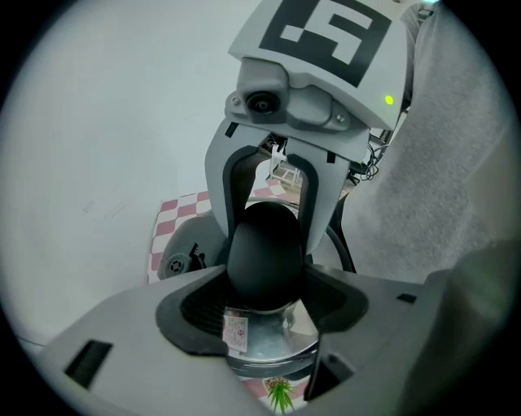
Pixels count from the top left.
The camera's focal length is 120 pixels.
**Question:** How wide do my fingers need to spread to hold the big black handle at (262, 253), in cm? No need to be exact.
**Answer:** 6 cm

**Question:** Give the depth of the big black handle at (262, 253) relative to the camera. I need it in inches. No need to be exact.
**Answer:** 3 in

